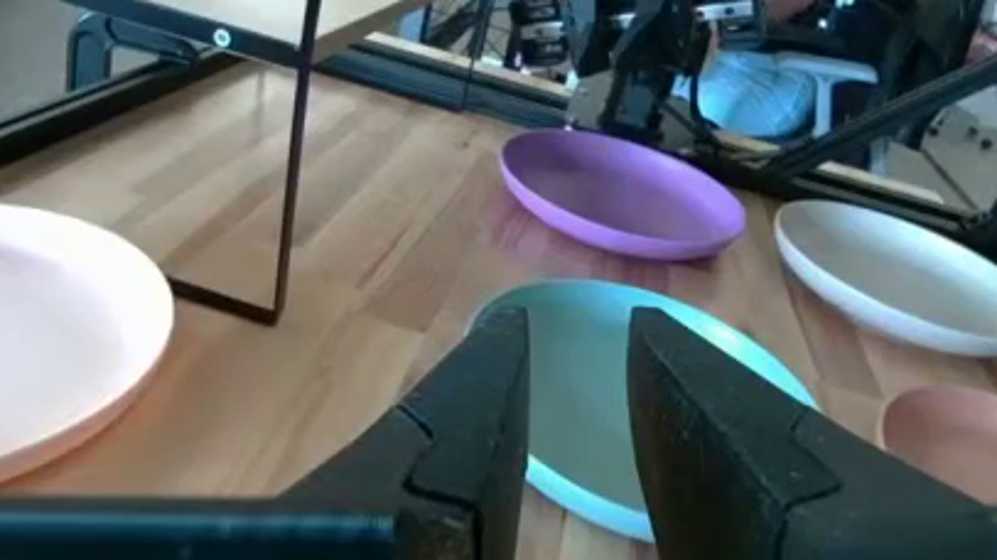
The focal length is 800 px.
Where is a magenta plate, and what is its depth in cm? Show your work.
Pixel: (617, 195)
Edges: (501, 161), (741, 233)
Apparent span = sqrt((741 - 501)^2 + (233 - 161)^2) = 251 px
Physical span: about 19.0 cm
Distance = focal length * physical span / apparent span = 800 * 19.0 / 251 = 60.6 cm
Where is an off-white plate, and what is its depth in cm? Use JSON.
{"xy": [890, 271], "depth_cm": 64.6}
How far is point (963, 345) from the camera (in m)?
0.519
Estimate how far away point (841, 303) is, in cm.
54.6
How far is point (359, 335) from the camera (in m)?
0.408
